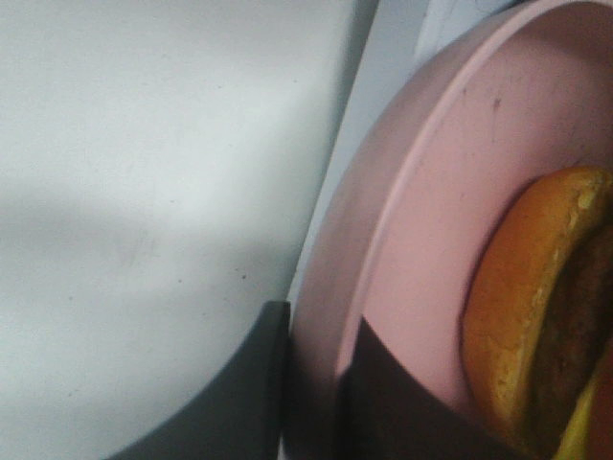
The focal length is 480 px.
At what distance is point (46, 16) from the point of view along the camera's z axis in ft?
0.463

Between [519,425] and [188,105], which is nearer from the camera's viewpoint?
[519,425]

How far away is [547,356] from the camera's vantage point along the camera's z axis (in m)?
0.146

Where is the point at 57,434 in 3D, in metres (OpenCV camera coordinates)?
(-0.085, 0.077, 0.165)

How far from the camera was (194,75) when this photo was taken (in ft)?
0.551

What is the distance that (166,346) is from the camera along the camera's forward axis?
18.2cm

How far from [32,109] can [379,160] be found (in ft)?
0.357

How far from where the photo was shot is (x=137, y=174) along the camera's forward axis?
164 millimetres

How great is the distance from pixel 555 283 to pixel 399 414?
0.103 metres

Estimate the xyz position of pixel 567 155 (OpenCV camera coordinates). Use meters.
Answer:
(0.093, -0.020, 0.172)

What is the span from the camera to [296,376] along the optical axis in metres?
0.096

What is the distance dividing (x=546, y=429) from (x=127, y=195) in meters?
0.150

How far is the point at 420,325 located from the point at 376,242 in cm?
7.7

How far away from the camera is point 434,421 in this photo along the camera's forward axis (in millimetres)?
69

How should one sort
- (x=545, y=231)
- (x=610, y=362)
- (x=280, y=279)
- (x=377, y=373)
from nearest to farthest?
(x=377, y=373), (x=610, y=362), (x=545, y=231), (x=280, y=279)

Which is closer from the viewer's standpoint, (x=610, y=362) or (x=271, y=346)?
(x=271, y=346)

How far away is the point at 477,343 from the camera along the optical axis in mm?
159
